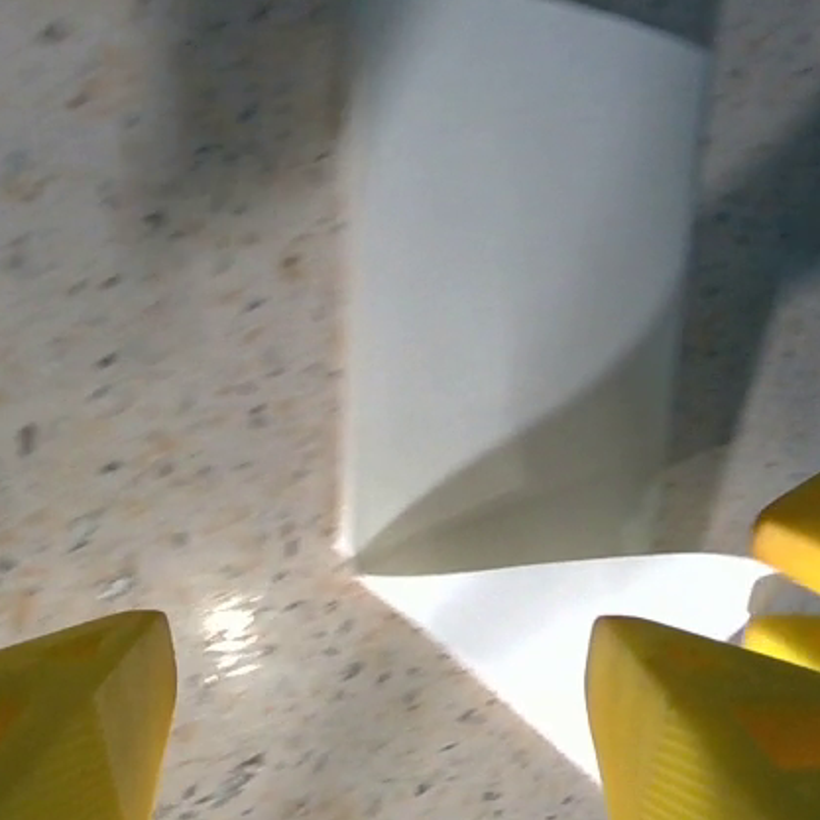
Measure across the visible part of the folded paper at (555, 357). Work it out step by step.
True span ≈ 16.8 cm
Edge pixels: (549, 739), (561, 0)
Span in pixels = √((561 − 549)² + (739 − 0)²) = 739 px
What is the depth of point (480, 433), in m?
0.155
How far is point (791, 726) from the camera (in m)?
0.071
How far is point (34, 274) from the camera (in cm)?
10.2
